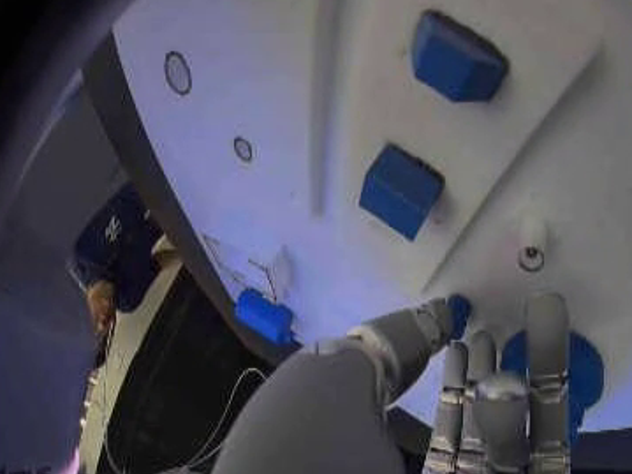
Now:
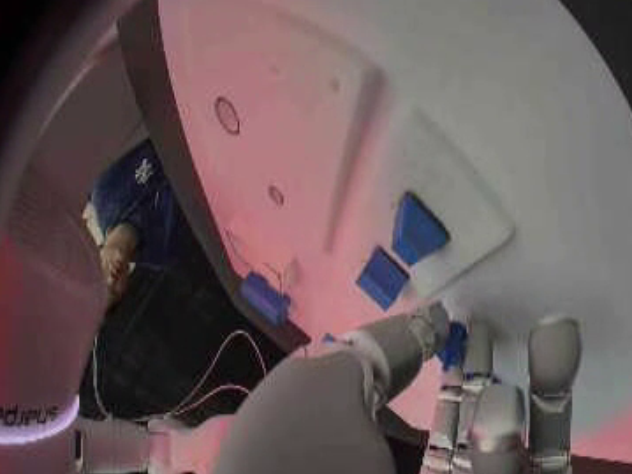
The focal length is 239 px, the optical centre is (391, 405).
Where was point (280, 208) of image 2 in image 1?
[251, 167]
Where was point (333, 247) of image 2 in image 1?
[325, 200]
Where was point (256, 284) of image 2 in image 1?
[251, 302]
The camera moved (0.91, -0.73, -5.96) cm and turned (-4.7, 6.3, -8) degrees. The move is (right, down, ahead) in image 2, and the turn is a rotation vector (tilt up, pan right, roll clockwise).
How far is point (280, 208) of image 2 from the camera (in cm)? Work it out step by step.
Match in image 1: (251, 167)
Lens distortion: too large to triangulate
Depth ≈ 13.0 cm
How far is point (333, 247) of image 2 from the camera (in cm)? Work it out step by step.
Match in image 1: (325, 200)
Lens distortion: too large to triangulate
Depth ≈ 14.9 cm
